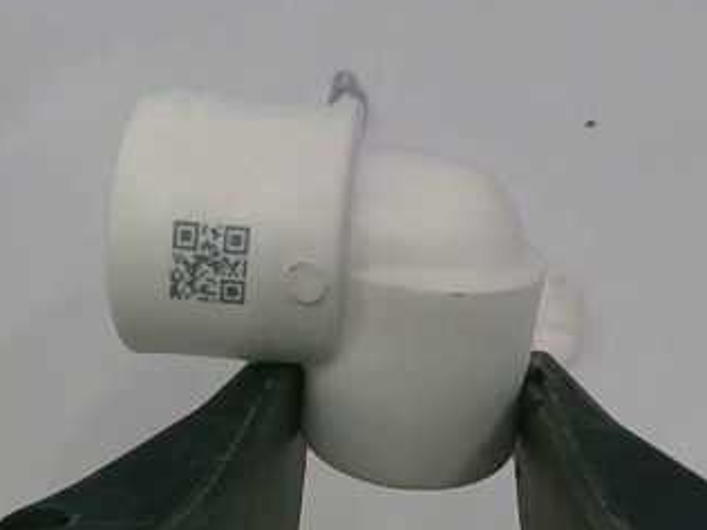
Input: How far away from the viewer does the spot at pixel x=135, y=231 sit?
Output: ~11 centimetres
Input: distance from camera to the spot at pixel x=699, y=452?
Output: ~42 centimetres
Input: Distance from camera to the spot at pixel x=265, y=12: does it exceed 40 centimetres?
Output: yes
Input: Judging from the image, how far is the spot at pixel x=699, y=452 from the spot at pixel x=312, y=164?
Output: ~37 centimetres
